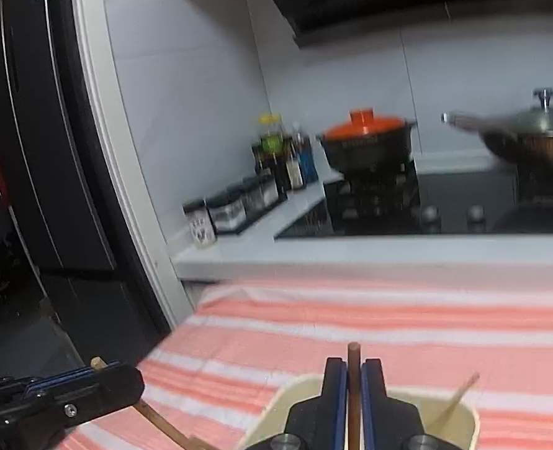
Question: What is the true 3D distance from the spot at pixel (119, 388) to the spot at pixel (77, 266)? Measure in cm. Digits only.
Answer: 116.1

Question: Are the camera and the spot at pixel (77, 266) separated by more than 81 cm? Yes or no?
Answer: yes

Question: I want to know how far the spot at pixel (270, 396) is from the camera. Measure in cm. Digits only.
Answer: 45.8

